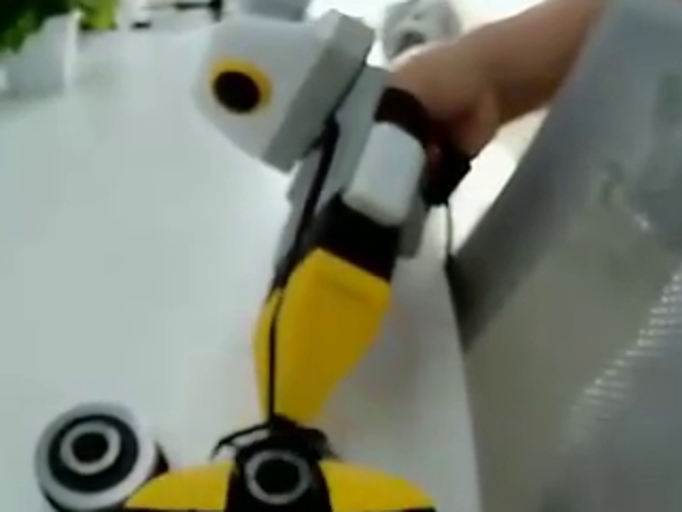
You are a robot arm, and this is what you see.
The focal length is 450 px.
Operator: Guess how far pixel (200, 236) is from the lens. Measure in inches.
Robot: 10.2 inches
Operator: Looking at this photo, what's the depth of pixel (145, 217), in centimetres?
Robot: 27.3 centimetres
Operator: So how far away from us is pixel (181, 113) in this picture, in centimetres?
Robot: 47.7 centimetres
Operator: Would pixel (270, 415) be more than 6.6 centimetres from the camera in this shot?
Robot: yes
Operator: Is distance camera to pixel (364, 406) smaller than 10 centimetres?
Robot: no
